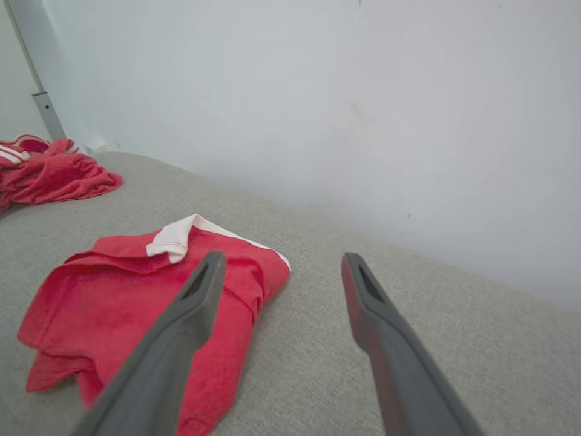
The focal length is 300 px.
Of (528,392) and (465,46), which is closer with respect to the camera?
(528,392)

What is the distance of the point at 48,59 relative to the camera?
955 millimetres

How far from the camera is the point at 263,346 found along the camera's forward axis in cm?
22.9

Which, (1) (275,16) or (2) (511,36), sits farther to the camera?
(1) (275,16)

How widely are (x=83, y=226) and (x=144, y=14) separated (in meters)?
0.596

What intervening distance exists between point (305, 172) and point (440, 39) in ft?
1.104

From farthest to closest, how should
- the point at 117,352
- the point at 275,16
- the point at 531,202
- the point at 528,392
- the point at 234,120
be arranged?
the point at 234,120 → the point at 275,16 → the point at 531,202 → the point at 528,392 → the point at 117,352

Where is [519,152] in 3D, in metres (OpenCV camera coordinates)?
(0.331, -0.094, 0.425)

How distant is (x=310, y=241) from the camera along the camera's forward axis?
0.350m

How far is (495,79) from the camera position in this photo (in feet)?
1.305

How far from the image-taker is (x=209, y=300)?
8.5 cm

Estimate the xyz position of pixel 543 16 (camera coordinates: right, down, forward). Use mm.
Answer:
(304, -242, 342)

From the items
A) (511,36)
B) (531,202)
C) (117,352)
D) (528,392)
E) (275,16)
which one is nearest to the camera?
(117,352)

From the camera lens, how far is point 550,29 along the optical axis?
0.344 m

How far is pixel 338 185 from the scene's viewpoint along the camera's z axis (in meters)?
0.623

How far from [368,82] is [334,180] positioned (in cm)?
20.1

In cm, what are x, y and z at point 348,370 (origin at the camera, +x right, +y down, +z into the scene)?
(4.2, 11.1, 21.7)

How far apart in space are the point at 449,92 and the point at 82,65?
106.7 cm

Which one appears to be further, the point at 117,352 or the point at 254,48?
the point at 254,48

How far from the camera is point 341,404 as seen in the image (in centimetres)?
19.8

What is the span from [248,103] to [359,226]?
35.8cm

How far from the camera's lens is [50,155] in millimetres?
428

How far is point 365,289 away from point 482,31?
0.455 m
